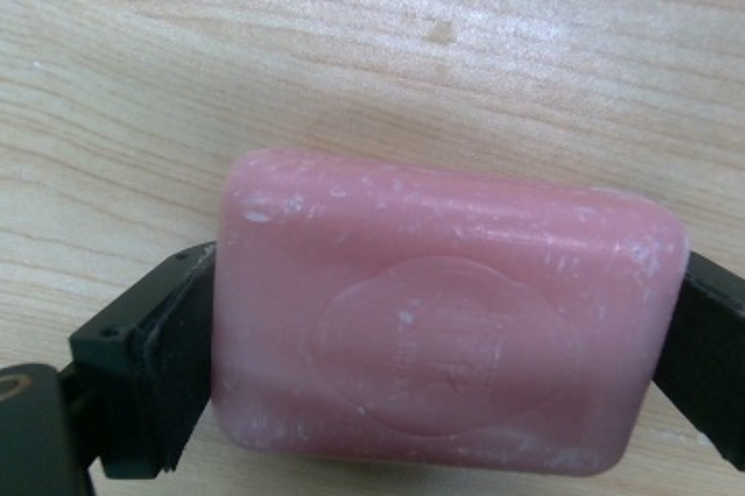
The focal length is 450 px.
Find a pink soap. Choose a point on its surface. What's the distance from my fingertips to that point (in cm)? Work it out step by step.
Where the fingertips would meet: pixel (438, 273), depth ≈ 11.2 cm
Pink soap: pixel (443, 302), depth ≈ 6.6 cm
Forward = object depth - fingertip depth = 6.6 - 11.2 = -4.6 cm
Right of the fingertips ≈ -0.3 cm
Down from the fingertips ≈ 0.2 cm
Distance = √(forward² + right² + down²) = √((-4.6)² + (-0.3)² + 0.2²) = 4.6 cm
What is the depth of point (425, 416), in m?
0.072
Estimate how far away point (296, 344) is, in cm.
6.9
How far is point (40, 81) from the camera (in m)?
0.086
